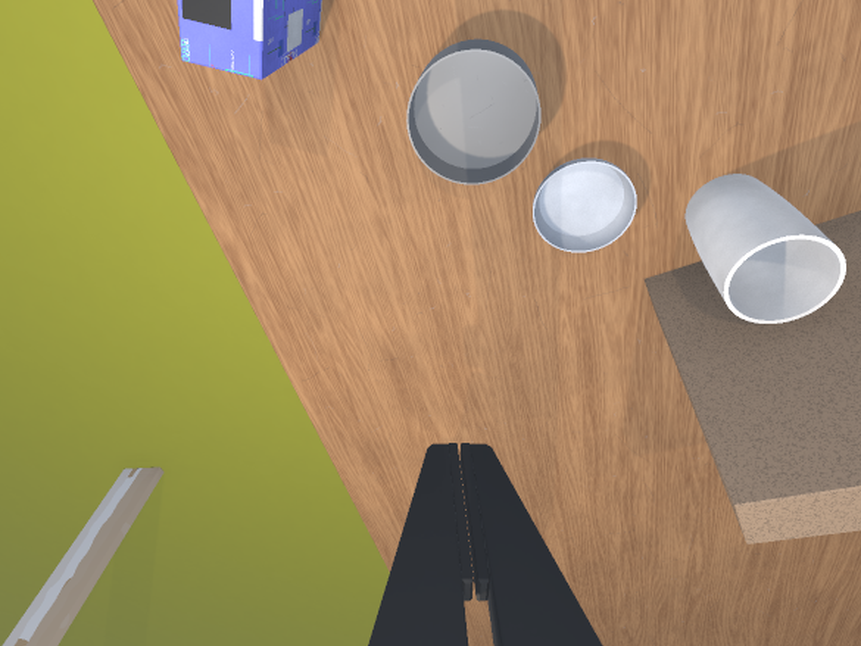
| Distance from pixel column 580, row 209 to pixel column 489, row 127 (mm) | 88 millimeters |
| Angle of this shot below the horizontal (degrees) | 51 degrees |
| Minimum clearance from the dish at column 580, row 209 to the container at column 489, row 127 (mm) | 24 millimeters |
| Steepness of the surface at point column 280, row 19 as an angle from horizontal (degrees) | 90 degrees |
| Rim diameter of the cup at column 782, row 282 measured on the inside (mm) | 53 millimeters |
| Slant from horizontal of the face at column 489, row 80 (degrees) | 0 degrees |
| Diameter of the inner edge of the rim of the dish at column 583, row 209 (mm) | 64 millimeters |
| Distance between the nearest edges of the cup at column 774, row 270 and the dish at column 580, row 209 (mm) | 37 millimeters |
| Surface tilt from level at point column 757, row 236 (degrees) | 90 degrees |
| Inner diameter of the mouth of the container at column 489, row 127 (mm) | 78 millimeters |
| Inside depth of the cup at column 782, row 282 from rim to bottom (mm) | 81 millimeters |
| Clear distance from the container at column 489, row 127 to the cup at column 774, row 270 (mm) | 117 millimeters |
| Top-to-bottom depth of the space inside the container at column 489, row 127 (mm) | 24 millimeters |
